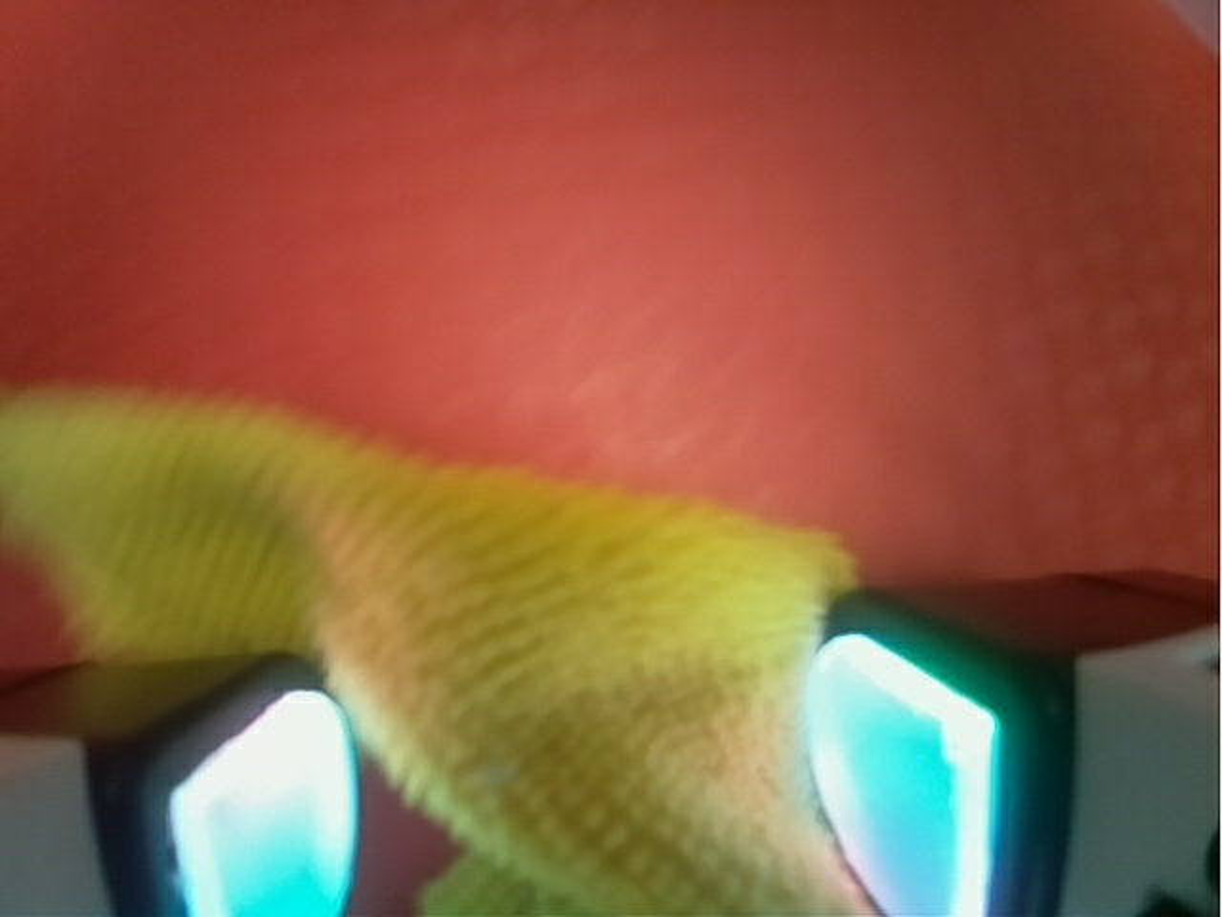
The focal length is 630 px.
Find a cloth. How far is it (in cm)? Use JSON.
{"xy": [556, 671], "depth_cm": 8.0}
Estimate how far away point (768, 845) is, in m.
0.077
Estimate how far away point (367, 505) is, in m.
0.081
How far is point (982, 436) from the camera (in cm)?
8.9
